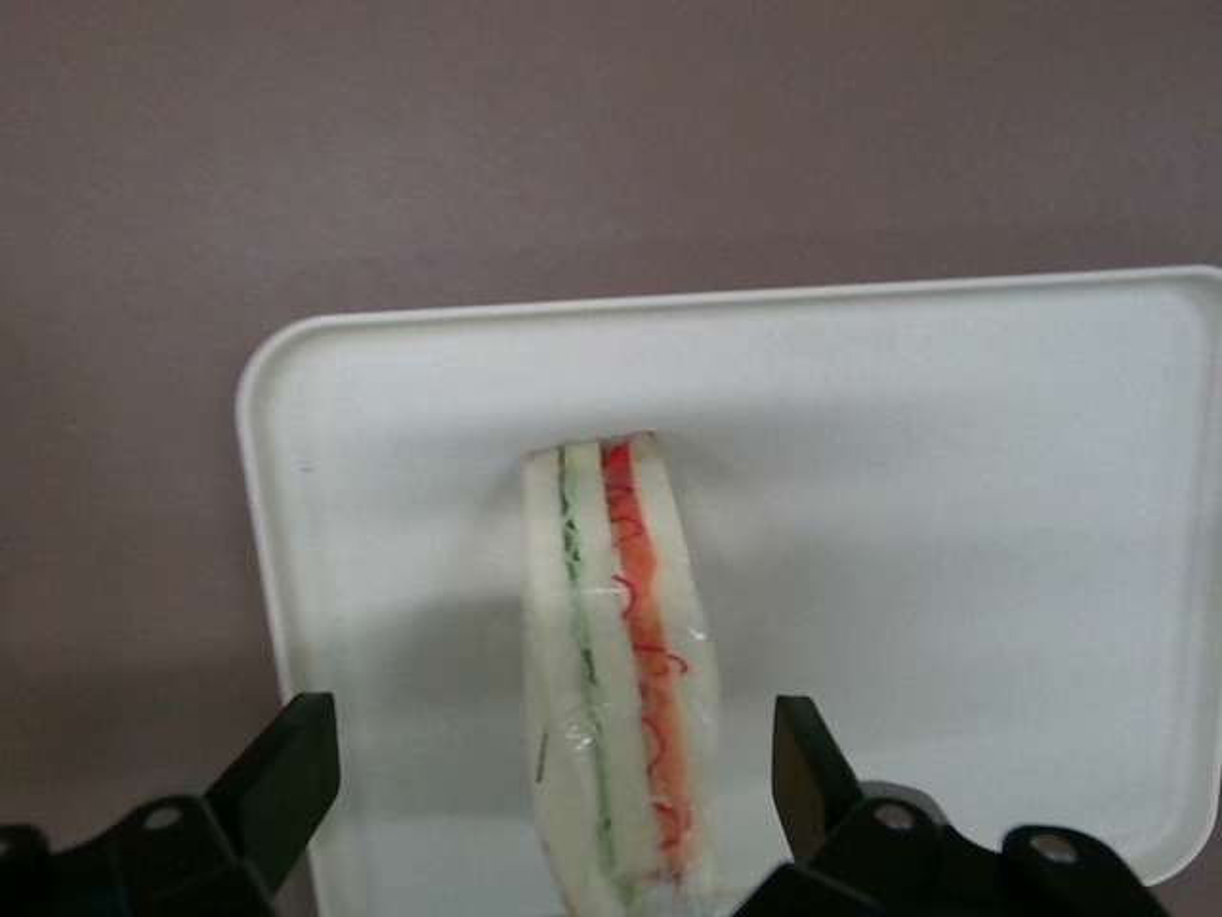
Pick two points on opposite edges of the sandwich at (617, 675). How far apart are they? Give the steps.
Actual size ≈ 5.7 cm
Edges: (524, 675), (716, 675)
Size in the image = 716 − 524 = 192 px
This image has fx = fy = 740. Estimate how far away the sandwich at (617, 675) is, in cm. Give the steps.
Depth = focal length × actual size / size in the image = 740 × 5.7 / 192 = 22.0 cm
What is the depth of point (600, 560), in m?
0.227
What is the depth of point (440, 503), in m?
0.266
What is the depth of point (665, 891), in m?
0.188
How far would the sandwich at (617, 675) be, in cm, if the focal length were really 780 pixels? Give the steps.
Depth = focal length × actual size / size in the image = 780 × 5.7 / 192 = 23.2 cm
